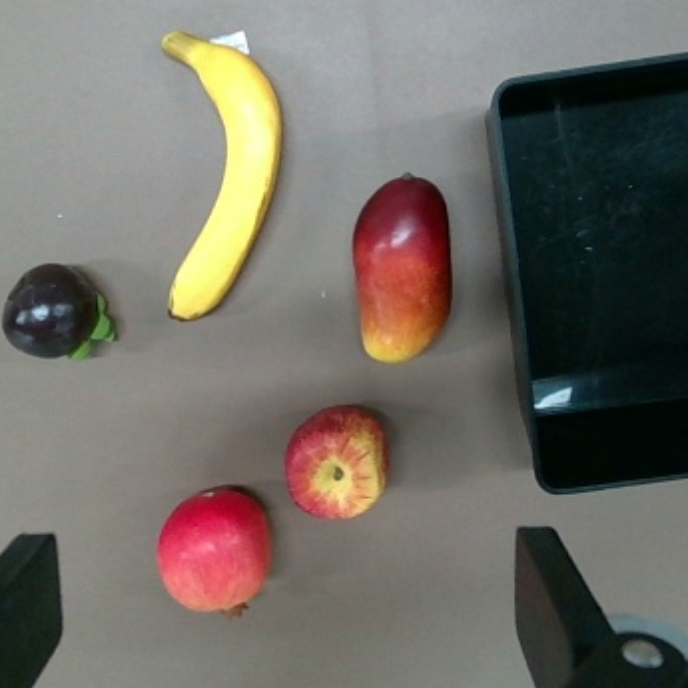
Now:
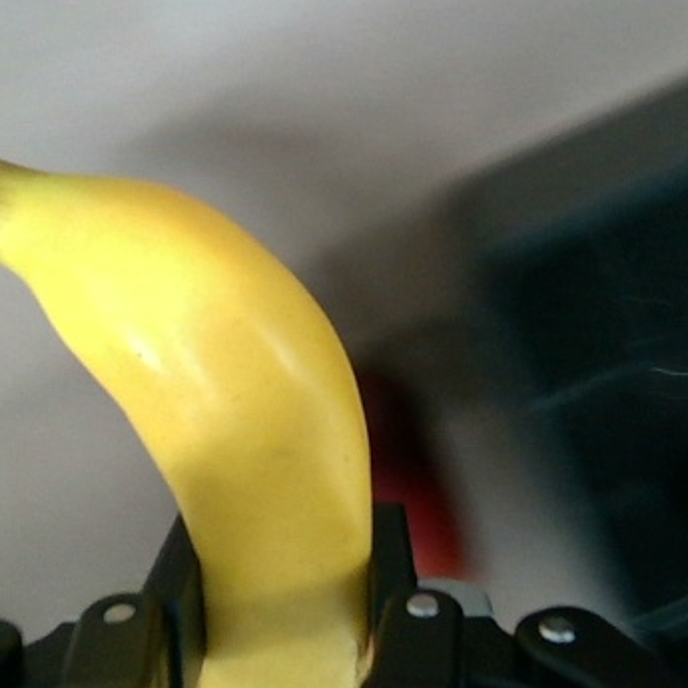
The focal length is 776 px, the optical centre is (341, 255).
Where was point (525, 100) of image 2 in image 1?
[545, 71]
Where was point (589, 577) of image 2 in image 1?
[511, 368]
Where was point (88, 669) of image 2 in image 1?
on the gripper
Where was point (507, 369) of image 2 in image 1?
[498, 217]
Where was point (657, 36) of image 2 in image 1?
[619, 59]
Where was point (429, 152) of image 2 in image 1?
[490, 83]
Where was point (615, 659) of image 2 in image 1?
on the gripper
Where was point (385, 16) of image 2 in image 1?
[488, 9]
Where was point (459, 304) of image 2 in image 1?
[483, 171]
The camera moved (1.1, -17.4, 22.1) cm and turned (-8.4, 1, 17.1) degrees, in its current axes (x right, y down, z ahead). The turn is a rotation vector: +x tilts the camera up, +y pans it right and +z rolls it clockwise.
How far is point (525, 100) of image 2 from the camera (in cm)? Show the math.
In image 1: (545, 71)
Lens distortion: small
Without the rotation = (545, 71) rotated by (8.4, -1, -17.1) degrees = (458, -105)
Parallax in y = -105 − 100 = -205 px
Pixels from centre = -105 − 255 = -360 px
Depth = (focal length × move down − pixels from centre × move ahead) ÷ parallax = (776 × (-17.4) − (-360) × 22.1) ÷ (-205) = (-13502.4 − (-7956)) ÷ (-205) = -5546.4 ÷ (-205) = 27.1 cm
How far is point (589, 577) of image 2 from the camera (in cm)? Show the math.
In image 1: (511, 368)
Lens distortion: small
Without the rotation = (511, 368) rotated by (8.4, -1, -17.1) degrees = (505, 203)
Parallax in y = 203 − 577 = -374 px
Pixels from centre = 203 − 255 = -52 px
Depth = (focal length × move down − pixels from centre × move ahead) ÷ parallax = (776 × (-17.4) − (-52) × 22.1) ÷ (-374) = (-13502.4 − (-1149.2)) ÷ (-374) = -12353.2 ÷ (-374) = 33.0 cm
